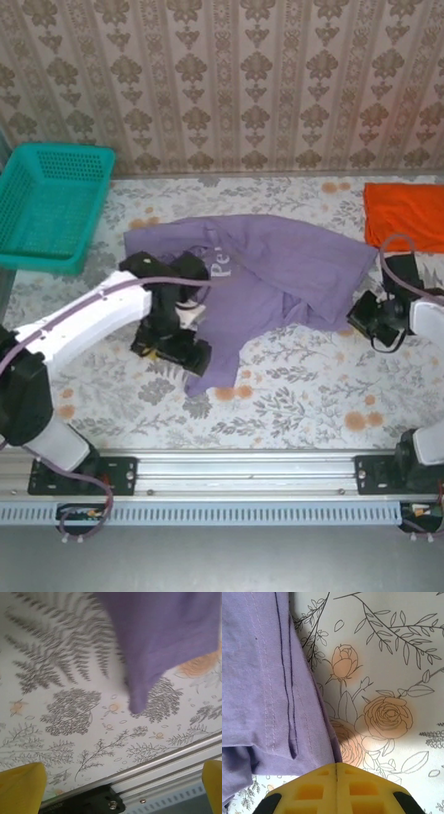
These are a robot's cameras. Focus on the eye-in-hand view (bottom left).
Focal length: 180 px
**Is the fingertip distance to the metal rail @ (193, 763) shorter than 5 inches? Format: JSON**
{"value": false}

